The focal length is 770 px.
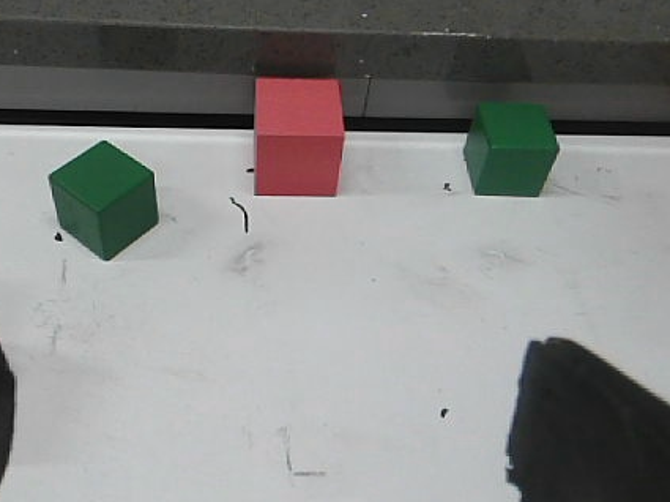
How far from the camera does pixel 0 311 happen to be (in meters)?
0.47

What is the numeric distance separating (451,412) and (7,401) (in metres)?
0.38

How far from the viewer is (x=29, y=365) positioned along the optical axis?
0.45 meters

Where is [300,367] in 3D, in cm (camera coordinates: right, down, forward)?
(-2.1, 6.9, 46.4)

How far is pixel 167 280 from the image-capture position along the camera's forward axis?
1.623 feet

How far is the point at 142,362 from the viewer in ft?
1.49

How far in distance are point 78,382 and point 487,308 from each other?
0.26m

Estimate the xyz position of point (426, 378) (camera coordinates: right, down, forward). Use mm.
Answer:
(54, 75, 469)

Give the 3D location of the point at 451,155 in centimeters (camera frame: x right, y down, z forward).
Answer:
(8.9, -7.3, 59.5)

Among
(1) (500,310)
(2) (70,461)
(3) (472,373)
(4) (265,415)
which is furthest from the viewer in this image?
(1) (500,310)

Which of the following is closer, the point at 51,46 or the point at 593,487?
the point at 593,487

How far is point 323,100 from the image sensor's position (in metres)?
0.53

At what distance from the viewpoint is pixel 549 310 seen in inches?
20.18

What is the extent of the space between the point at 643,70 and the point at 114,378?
1.397ft

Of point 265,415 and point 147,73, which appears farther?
point 147,73

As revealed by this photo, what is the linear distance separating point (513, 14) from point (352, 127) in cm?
14.3

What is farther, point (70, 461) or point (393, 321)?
point (393, 321)

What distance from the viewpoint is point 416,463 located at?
43.5 cm

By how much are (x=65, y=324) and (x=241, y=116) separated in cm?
21.9

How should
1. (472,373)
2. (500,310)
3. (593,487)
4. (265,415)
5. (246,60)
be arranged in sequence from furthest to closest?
(246,60) > (500,310) > (472,373) > (265,415) > (593,487)

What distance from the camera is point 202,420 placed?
17.16 inches

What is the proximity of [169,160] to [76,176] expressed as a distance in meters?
0.10

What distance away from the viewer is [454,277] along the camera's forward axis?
1.709ft
